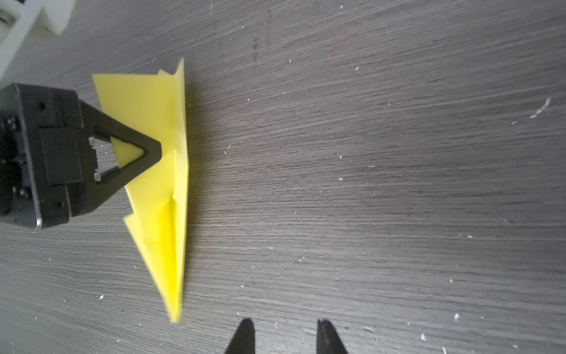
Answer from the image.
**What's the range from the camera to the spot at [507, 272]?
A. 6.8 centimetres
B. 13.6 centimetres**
B. 13.6 centimetres

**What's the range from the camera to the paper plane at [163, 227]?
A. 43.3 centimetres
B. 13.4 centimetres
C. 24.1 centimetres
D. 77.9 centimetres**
C. 24.1 centimetres

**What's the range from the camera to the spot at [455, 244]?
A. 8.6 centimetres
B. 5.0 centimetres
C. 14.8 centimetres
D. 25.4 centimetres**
C. 14.8 centimetres

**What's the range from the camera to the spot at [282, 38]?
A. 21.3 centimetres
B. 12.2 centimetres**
A. 21.3 centimetres

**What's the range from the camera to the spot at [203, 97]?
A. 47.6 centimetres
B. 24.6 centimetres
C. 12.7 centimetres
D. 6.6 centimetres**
B. 24.6 centimetres

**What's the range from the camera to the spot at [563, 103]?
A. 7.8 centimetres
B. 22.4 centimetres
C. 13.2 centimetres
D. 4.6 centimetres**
C. 13.2 centimetres

